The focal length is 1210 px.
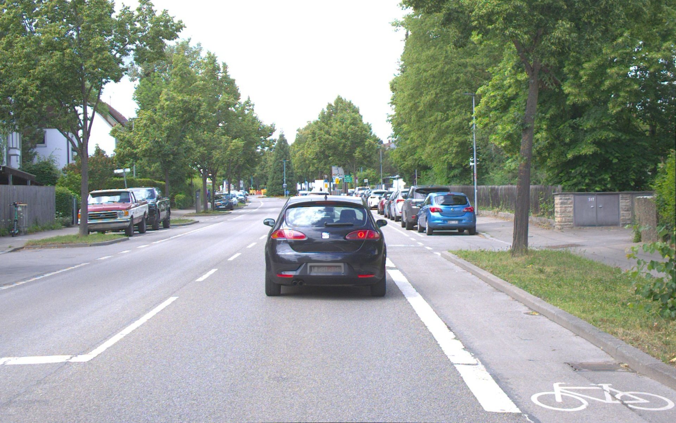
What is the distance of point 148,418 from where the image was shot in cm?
805

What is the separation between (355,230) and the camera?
52.9 ft

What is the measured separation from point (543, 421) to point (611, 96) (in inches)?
1346

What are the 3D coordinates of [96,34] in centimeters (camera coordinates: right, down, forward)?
(-787, -566, 3970)

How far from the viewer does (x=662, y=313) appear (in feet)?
44.1

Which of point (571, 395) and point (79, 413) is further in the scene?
point (571, 395)

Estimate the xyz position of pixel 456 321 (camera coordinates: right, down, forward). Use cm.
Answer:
(143, 133, 1423)

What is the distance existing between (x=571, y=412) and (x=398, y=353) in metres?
3.11

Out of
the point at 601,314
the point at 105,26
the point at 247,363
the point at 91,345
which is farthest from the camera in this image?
the point at 105,26

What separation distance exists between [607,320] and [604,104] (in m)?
28.6

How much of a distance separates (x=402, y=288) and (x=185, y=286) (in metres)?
3.43

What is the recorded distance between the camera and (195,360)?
10.8 meters

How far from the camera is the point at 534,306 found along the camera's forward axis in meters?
16.0

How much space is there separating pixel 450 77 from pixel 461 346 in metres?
53.0

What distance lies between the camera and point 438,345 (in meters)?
12.0

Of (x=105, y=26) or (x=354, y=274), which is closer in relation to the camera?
(x=354, y=274)

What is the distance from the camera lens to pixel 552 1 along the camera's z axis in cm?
2203

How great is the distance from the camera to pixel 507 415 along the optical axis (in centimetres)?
832

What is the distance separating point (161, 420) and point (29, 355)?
3.66m

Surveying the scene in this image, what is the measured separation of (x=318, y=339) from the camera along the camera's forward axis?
12.3 meters

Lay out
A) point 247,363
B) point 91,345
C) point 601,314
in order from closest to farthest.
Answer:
point 247,363 < point 91,345 < point 601,314

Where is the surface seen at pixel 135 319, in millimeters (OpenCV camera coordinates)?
(-2376, 1318, 14314)

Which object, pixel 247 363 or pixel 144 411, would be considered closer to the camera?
pixel 144 411
